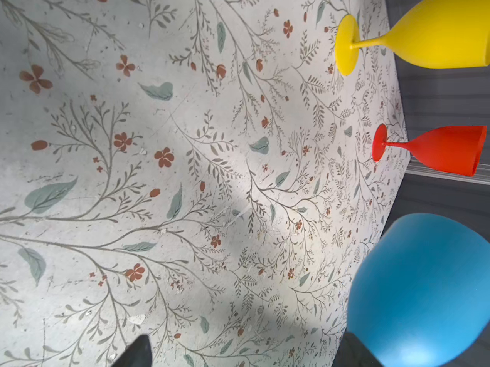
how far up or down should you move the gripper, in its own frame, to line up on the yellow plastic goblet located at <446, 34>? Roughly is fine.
Go 11 cm up.

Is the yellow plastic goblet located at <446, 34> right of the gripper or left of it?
Right, that's it.

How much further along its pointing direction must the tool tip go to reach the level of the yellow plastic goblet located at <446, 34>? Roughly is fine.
It's 26 cm.

